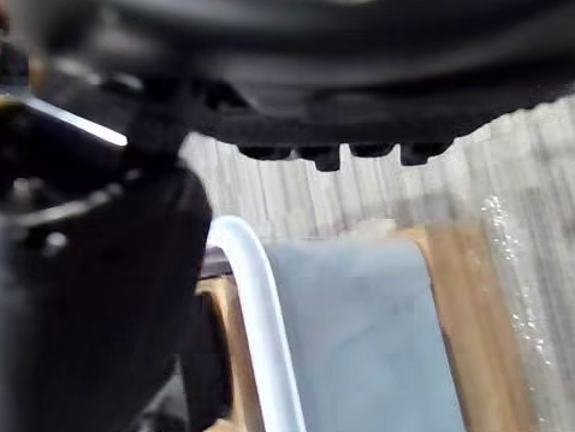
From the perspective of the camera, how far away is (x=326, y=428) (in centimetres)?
33.7

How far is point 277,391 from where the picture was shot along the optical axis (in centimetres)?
31.4

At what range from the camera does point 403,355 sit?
466 mm

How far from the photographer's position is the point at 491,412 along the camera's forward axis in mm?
606

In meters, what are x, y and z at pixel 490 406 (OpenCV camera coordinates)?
(0.352, 0.331, 0.606)

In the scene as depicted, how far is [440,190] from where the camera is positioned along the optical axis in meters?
0.720

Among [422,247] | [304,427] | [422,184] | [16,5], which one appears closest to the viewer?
[16,5]

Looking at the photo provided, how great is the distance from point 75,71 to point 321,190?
95.0cm

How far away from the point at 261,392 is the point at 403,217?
0.580 meters

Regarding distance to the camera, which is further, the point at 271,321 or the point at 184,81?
the point at 271,321

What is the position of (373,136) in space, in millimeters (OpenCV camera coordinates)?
(16, -14, 67)

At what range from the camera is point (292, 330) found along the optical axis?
1.072 feet

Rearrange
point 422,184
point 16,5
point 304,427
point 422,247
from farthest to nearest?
1. point 422,184
2. point 422,247
3. point 304,427
4. point 16,5

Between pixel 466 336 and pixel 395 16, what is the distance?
65.9cm

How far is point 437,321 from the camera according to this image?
54.7cm

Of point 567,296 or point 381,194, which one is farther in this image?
point 381,194

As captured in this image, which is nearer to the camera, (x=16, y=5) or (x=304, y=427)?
(x=16, y=5)

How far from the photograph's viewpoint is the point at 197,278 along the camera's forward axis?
73mm

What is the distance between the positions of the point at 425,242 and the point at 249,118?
1.806ft

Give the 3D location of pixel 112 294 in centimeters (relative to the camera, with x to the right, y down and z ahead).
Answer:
(-2.7, 1.2, 5.7)

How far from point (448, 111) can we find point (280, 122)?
0.027m

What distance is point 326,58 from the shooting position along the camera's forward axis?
50mm

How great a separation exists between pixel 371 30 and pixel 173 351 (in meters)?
0.067
